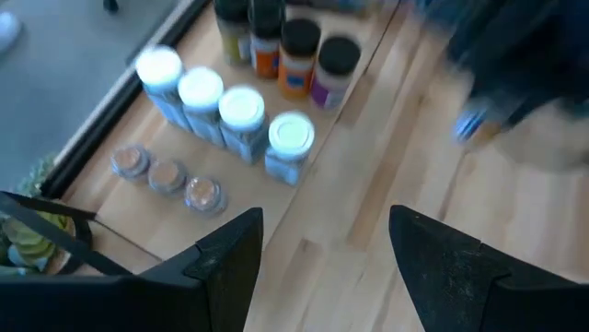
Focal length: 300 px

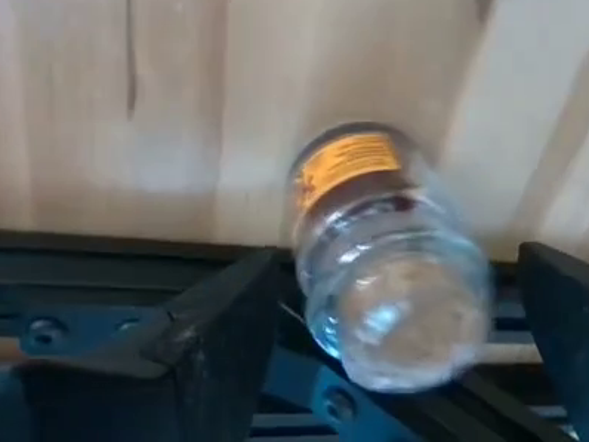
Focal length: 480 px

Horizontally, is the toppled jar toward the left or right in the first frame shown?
Left

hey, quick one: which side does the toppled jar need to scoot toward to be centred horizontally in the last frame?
Left

